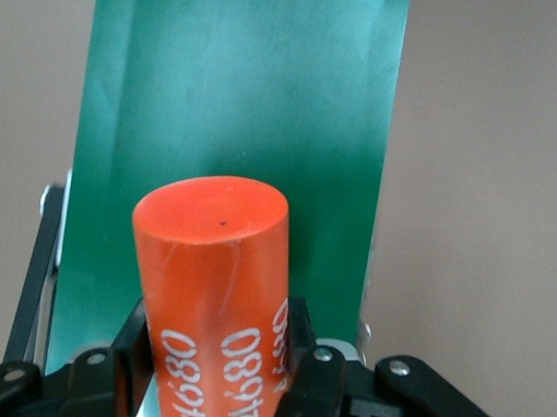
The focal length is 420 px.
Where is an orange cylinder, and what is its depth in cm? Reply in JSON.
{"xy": [210, 234], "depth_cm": 10.7}
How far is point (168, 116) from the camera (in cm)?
20.1
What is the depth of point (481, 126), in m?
0.272
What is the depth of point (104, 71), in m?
0.202
